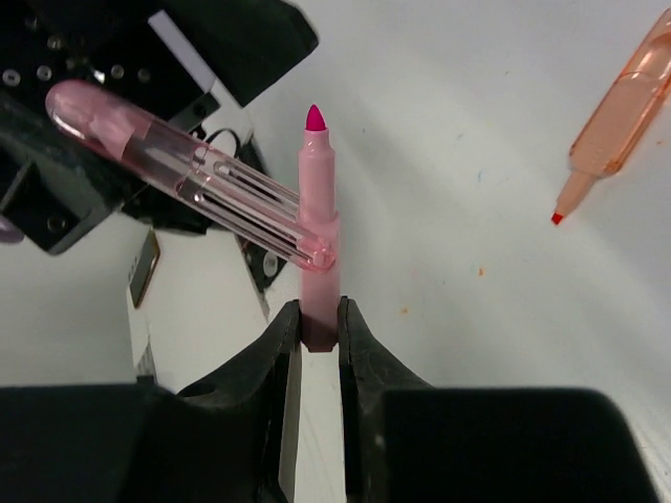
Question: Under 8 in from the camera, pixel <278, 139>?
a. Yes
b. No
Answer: b. No

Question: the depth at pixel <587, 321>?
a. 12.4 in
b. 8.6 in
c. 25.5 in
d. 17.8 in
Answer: b. 8.6 in

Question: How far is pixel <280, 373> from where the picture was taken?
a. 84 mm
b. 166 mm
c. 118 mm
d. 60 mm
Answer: a. 84 mm

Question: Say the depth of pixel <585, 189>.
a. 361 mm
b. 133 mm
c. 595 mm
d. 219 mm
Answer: d. 219 mm

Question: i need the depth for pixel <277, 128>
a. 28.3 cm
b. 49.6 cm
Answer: b. 49.6 cm

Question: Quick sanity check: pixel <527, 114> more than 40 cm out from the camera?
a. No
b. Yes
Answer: a. No

